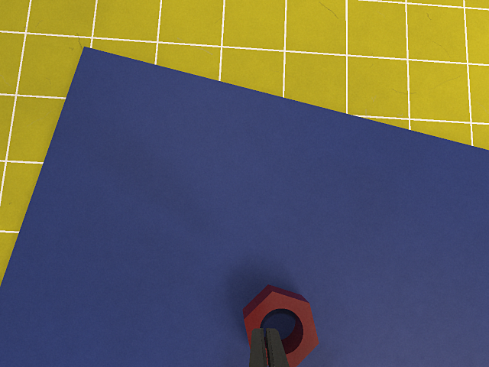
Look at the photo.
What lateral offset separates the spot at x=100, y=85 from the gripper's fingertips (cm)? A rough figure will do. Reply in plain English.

7 centimetres to the left.

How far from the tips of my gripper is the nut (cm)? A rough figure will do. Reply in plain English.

About 3 centimetres.

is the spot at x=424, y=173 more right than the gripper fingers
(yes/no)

yes

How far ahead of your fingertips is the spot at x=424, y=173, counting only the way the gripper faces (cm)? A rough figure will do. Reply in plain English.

5 centimetres from the fingertips.

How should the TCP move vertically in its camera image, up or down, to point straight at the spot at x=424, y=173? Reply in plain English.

Nudge it up.

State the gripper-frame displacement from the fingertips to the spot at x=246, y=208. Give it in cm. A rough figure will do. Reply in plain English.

To get to the spot at x=246, y=208: 0 centimetres to the left, 2 centimetres up and 5 centimetres forward.

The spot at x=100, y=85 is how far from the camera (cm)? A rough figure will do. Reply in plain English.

14 centimetres, roughly.

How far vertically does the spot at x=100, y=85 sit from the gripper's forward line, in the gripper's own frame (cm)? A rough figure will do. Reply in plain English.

I'd say 7 centimetres up.

